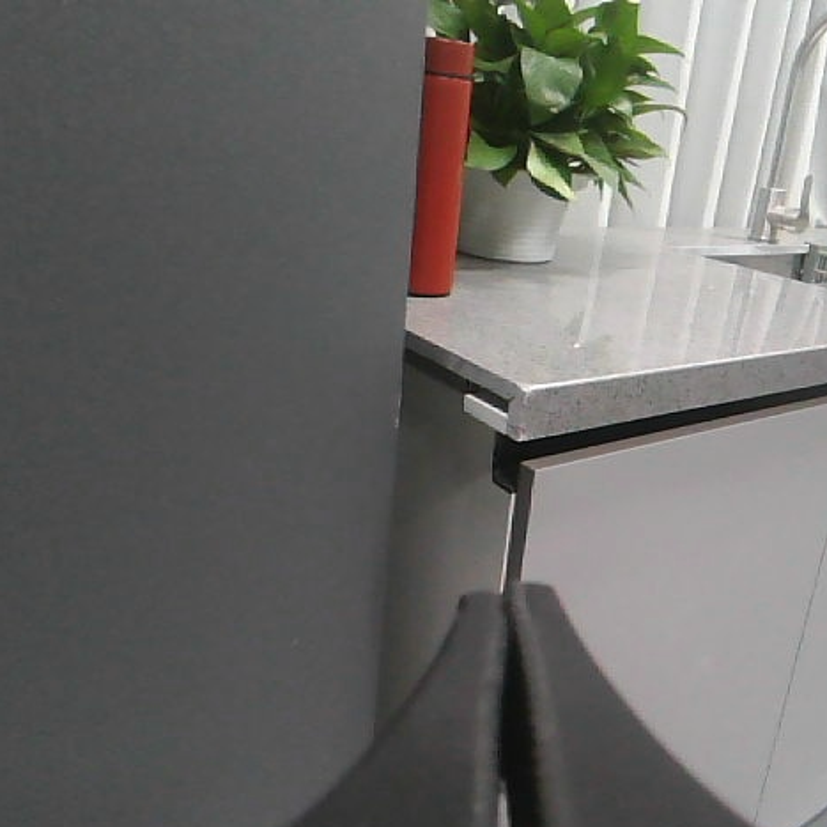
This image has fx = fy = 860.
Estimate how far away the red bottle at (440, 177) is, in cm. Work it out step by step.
True size: about 22.9 cm
Edge pixels: (433, 294), (450, 40)
Size in pixels = sqrt((450 - 433)^2 + (294 - 40)^2) = 255 px
Distance = focal length * true size / size in pixels = 860 * 22.9 / 255 = 77.2 cm
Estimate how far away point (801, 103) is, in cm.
156.1
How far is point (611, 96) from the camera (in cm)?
100.6
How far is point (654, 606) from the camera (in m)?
0.823
